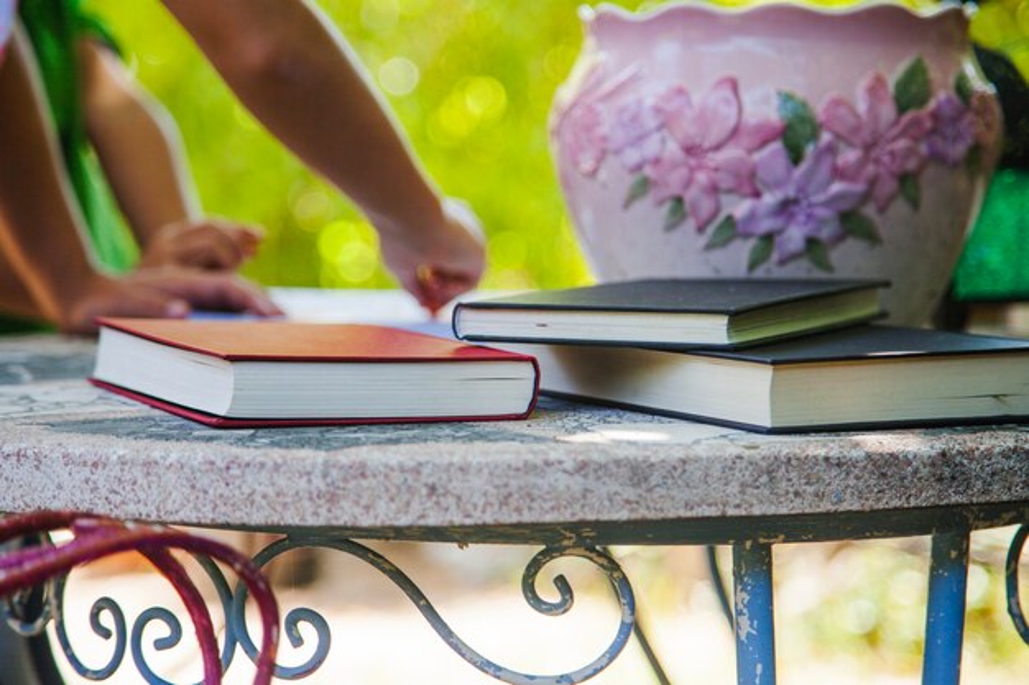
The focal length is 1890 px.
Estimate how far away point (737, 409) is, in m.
0.922
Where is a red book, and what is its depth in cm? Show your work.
Location: (309, 375)
Edges: (99, 362), (536, 388)
Span in pixels = √((536 - 99)² + (388 - 362)²) = 438 px
Real span ≈ 21.7 cm
Distance = focal length · real span / span in pixels = 1890 · 21.7 / 438 = 93.6 cm
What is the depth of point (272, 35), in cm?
106.8
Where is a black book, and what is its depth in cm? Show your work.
Location: (671, 312)
Edges: (454, 322), (878, 303)
Span in pixels = √((878 - 454)² + (322 - 303)²) = 424 px
Real span ≈ 21.8 cm
Distance = focal length · real span / span in pixels = 1890 · 21.8 / 424 = 97.2 cm
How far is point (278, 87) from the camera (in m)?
1.091
